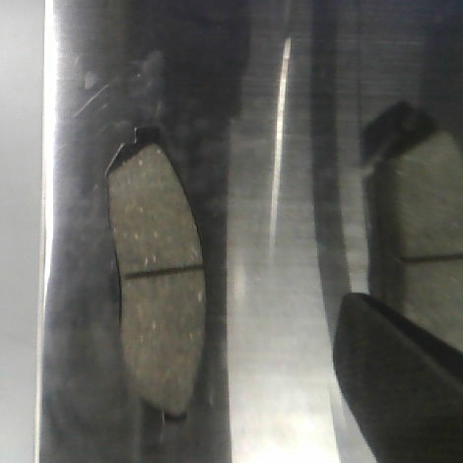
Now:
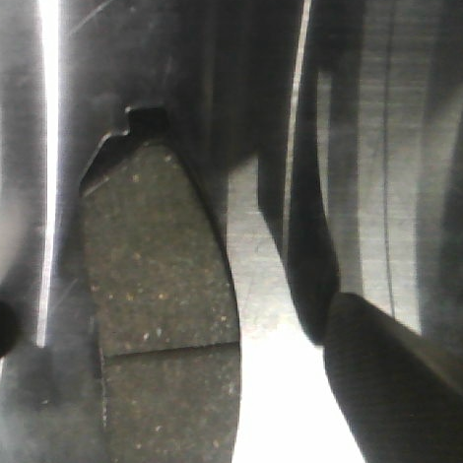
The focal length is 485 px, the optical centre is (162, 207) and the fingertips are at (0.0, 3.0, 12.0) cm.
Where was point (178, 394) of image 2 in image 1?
[167, 301]
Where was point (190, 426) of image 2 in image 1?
[174, 323]
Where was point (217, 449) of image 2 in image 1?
[191, 340]
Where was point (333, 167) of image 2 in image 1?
[257, 164]
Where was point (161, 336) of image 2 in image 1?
[156, 261]
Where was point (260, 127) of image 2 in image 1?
[213, 139]
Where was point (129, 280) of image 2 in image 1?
[136, 224]
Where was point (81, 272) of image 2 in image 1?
[105, 229]
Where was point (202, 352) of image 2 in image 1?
[181, 271]
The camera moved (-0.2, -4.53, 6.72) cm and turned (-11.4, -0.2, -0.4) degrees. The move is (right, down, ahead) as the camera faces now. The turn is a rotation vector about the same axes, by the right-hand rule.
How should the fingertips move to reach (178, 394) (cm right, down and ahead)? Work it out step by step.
Match in image 1: (167, 301)
Lens distortion: small
Corrected for the turn = (167, 301) rotated by (11.4, 0.2, 0.4) degrees = (168, 203)
Shift in y = 203 - 394 = -191 px
Pixels from centre = 203 - 207 = -4 px
Depth = (focal length * move down - pixels from centre * move ahead) / shift = (485 * (-4.53) - (-4) * 6.72) / (-191) = (-2197.05 - (-26.88)) / (-191) = -2170.17 / (-191) = 11.4 cm
Right of the camera = (x - centre x) * depth / focal length = (178 - 162) * 11.4 / 485 = 0.4 cm
Down from the camera = (y - centre y) * depth / focal length = (394 - 207) * 11.4 / 485 = 4.4 cm
From the fingertips = (right, down, depth) - fingertips = (0.4, 4.4, 11.4) - (0.0, 3.0, 12.0) = (0.4, 1.4, -0.6) cm
Between the fingers? maybe
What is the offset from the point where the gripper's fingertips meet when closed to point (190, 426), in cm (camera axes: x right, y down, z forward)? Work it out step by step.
Match in image 1: (174, 323)
Lens distortion: small
Corrected for the turn = (174, 323) rotated by (11.4, 0.2, 0.4) degrees = (175, 224)
Shift in y = 224 - 426 = -202 px
Pixels from centre = 224 - 207 = 17 px
Depth = (focal length * move down - pixels from centre * move ahead) / shift = (485 * (-4.53) - 17 * 6.72) / (-202) = (-2197.05 - 114.24) / (-202) = -2311.29 / (-202) = 11.4 cm
Right of the camera = (x - centre x) * depth / focal length = (190 - 162) * 11.4 / 485 = 0.7 cm
Down from the camera = (y - centre y) * depth / focal length = (426 - 207) * 11.4 / 485 = 5.1 cm
From the fingertips = (right, down, depth) - fingertips = (0.7, 5.1, 11.4) - (0.0, 3.0, 12.0) = (0.7, 2.1, -0.6) cm
Between the fingers? maybe
